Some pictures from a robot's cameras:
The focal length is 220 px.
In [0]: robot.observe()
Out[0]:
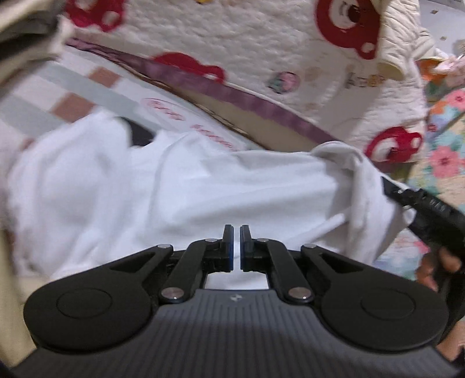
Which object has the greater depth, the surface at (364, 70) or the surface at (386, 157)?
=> Of the surface at (364, 70) and the surface at (386, 157), the more remote from the camera is the surface at (386, 157).
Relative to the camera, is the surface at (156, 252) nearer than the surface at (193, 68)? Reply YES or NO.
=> YES
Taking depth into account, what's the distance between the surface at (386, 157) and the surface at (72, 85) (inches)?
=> The surface at (386, 157) and the surface at (72, 85) sit about 34.7 in from each other.
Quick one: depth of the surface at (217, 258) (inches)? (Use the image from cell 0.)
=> The distance between the lens and the surface at (217, 258) is 3.8 in.
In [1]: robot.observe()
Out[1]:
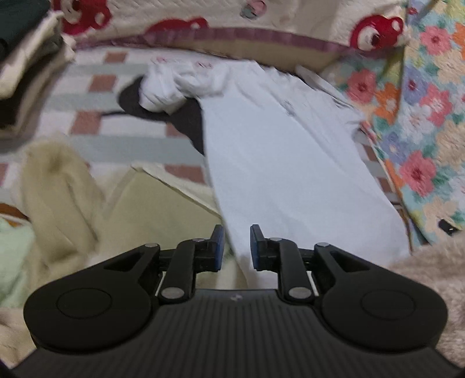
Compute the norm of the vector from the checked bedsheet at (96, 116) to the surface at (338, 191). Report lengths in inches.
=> The distance of the checked bedsheet at (96, 116) from the surface at (338, 191) is about 22.1 in.
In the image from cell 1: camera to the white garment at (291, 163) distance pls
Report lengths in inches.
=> The camera sees the white garment at (291, 163) at a depth of 18.4 in.
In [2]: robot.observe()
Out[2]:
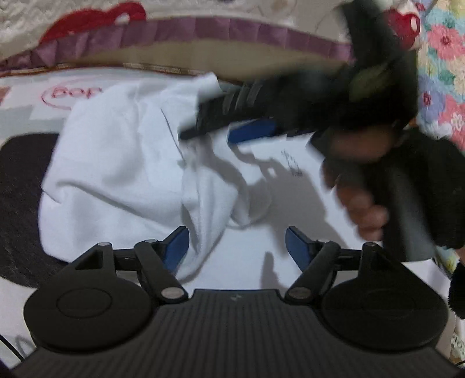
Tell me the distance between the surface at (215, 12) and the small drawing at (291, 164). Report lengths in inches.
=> The vector from the surface at (215, 12) to the small drawing at (291, 164) has a length of 11.4 in.
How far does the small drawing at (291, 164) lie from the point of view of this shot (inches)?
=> From the viewpoint of this photo, the small drawing at (291, 164) is 12.5 in away.
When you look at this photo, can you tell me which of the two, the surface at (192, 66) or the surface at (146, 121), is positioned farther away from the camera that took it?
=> Comparing the surface at (146, 121) and the surface at (192, 66), the more distant object is the surface at (192, 66).
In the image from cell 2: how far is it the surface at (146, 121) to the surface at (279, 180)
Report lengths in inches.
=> Measured point to point, the surface at (146, 121) and the surface at (279, 180) are 7.2 in apart.
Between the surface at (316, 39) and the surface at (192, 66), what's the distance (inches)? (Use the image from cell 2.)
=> The surface at (316, 39) and the surface at (192, 66) sit about 10.7 in from each other.
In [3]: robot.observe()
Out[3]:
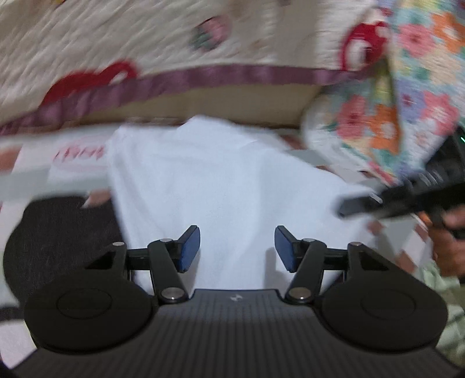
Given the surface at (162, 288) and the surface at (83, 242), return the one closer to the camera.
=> From the camera's viewpoint, the closer of the surface at (162, 288) and the surface at (83, 242) is the surface at (162, 288).
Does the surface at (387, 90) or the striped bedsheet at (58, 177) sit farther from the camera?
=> Seen from the camera, of the surface at (387, 90) and the striped bedsheet at (58, 177) the further one is the surface at (387, 90).
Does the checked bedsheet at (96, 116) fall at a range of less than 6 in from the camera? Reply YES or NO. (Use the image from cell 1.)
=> NO
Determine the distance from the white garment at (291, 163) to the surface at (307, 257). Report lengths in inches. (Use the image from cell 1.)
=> The segment joining the white garment at (291, 163) and the surface at (307, 257) has a length of 15.4 in.
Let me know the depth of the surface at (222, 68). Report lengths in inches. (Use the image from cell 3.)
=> The distance between the lens and the surface at (222, 68) is 14.9 in.
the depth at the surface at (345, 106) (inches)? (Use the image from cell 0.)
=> The surface at (345, 106) has a depth from the camera of 21.3 in.
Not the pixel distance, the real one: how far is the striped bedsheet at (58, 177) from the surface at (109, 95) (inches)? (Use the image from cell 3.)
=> The Euclidean distance from the striped bedsheet at (58, 177) to the surface at (109, 95) measures 6.7 in.
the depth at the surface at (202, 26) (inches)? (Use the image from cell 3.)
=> Looking through the camera, the surface at (202, 26) is about 12.1 in away.
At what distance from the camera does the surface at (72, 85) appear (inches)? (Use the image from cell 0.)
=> Measured from the camera, the surface at (72, 85) is 11.8 in away.
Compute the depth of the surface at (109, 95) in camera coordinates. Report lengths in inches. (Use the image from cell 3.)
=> The surface at (109, 95) lies at roughly 12.3 in from the camera.
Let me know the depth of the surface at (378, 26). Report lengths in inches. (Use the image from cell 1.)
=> The camera depth at the surface at (378, 26) is 19.0 in.
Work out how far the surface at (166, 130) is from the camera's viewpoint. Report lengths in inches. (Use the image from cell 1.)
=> Along the camera's viewing axis, the surface at (166, 130) is 16.1 in out.
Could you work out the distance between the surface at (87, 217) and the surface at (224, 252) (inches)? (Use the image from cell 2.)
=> A straight line from the surface at (87, 217) to the surface at (224, 252) would be 4.9 in long.
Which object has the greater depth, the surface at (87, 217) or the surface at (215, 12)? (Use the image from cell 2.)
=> When the surface at (87, 217) and the surface at (215, 12) are compared by camera distance, the farther is the surface at (215, 12).
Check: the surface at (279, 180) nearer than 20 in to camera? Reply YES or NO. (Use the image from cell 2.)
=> YES
